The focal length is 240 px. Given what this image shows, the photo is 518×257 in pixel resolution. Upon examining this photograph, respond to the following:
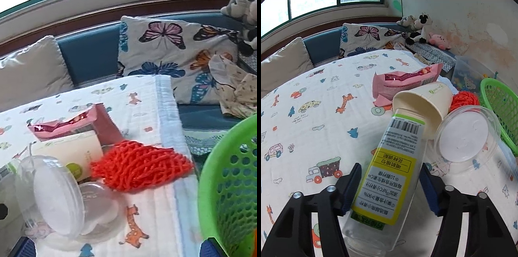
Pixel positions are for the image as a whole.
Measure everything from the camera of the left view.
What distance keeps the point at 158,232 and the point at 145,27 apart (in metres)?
1.063

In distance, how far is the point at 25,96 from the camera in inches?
44.48

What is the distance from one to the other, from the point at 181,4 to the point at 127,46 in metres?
0.597

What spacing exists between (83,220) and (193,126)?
74.7 centimetres

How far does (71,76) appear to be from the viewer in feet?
4.106

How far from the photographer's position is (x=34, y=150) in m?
0.265

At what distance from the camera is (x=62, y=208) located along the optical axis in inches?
8.47

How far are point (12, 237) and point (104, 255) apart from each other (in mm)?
118

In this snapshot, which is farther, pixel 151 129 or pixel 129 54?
pixel 129 54

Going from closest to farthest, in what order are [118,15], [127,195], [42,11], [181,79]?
1. [127,195]
2. [181,79]
3. [118,15]
4. [42,11]

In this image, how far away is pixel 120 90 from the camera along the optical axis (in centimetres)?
52.0

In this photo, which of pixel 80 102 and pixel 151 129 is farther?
pixel 80 102

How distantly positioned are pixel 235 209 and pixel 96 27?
4.021 feet

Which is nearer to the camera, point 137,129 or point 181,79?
point 137,129

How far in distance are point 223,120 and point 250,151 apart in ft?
2.087

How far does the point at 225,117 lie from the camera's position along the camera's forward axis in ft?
2.941

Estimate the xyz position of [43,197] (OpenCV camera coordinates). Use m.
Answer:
(-0.088, 0.069, 0.233)

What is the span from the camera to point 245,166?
0.286 m

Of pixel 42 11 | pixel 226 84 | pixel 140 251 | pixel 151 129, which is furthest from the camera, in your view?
pixel 42 11

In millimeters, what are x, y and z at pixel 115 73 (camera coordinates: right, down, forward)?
(-66, -287, 1250)

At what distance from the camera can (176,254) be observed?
189mm

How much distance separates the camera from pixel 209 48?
1076mm

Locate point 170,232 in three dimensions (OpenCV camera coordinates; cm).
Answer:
(4.0, 9.6, 21.0)
